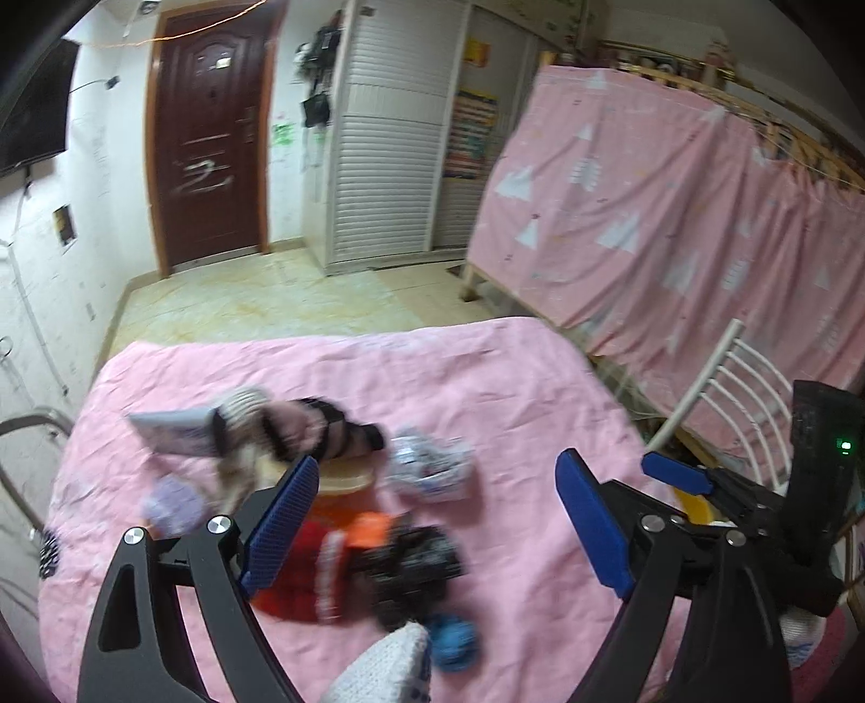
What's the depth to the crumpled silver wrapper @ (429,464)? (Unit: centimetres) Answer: Depth: 22.1 centimetres.
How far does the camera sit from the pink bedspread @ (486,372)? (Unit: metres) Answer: Approximately 0.337 metres.
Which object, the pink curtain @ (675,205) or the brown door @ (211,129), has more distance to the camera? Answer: The brown door.
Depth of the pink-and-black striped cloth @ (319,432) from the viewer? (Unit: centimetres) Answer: About 18.4 centimetres from the camera.
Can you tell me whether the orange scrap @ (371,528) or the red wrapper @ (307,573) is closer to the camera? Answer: The red wrapper sits closer.
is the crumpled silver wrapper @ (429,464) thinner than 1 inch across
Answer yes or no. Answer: no
